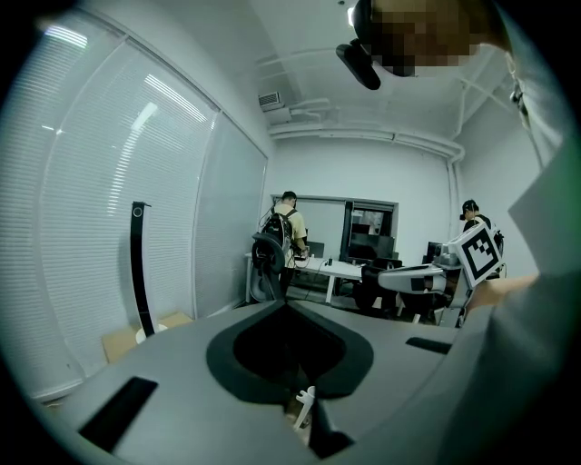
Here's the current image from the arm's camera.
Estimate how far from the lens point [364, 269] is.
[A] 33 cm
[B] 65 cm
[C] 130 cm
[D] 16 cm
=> C
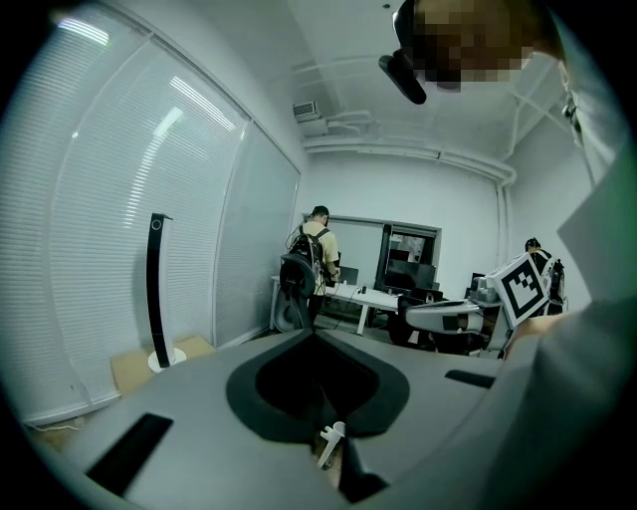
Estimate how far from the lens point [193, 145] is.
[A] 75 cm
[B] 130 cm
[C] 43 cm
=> A
